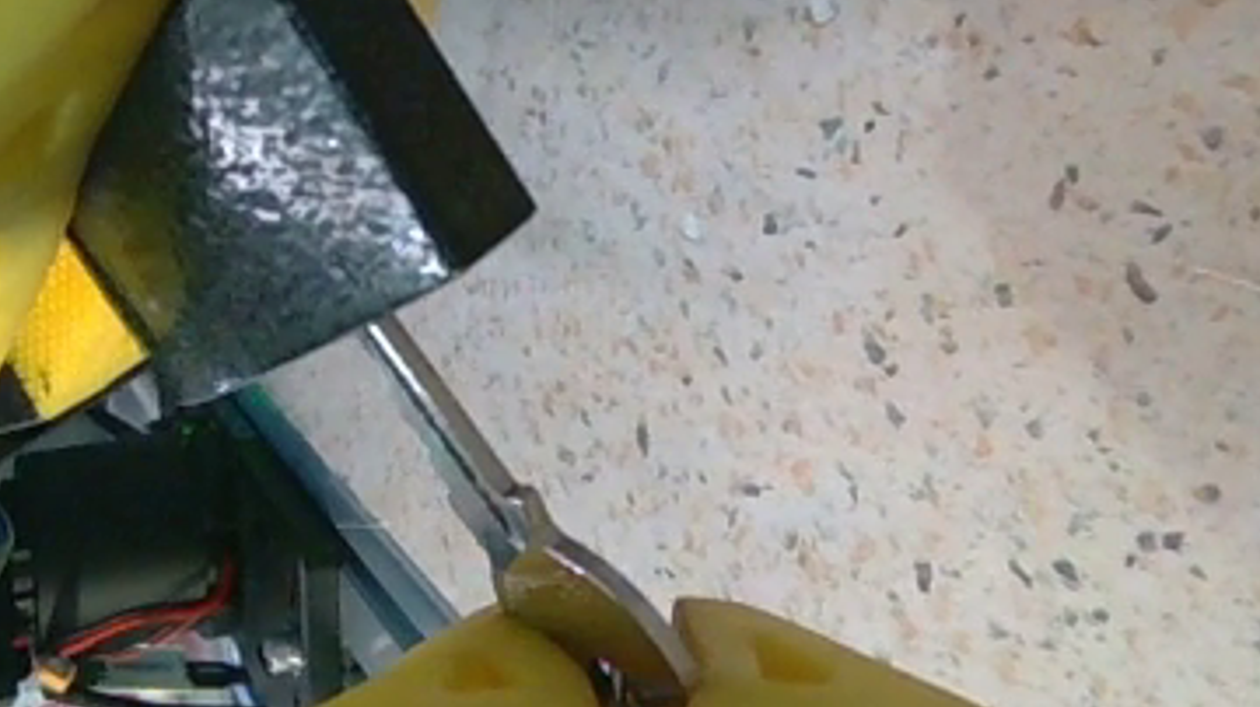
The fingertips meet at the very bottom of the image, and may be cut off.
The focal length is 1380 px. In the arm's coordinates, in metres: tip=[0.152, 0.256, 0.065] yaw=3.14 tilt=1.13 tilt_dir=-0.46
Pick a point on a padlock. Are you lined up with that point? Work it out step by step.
Padlock: pixel (285, 134)
Going straight down, the gripper lands at: (1187, 553)
Gap right in the image ≈ 0.010 m, after correcting for the viewing angle (in raw pixels, the point is left of the landing spot)
Gap up in the image ≈ 0.037 m
Image right, in the arm's axes = (cos(yaw), sin(yaw)) = (cos(3.14), sin(3.14)) = (-1.000, 0.002)
Image up, in the arm's axes = (-sin(yaw), cos(yaw)) = (-0.002, -1.000)
Move = gap right * image right + gap up * image up = 0.010 * (-1.000, 0.002) + 0.037 * (-0.002, -1.000) = (-0.010, -0.037) m
Target = tip + move = (0.152, 0.256) + (-0.010, -0.037) = (0.142, 0.219) m
Distance to move = sqrt((-0.010)^2 + (-0.037)^2) = 0.038 m
Lined up (within 0.02 m)? 0.038 >= 0.02, so no
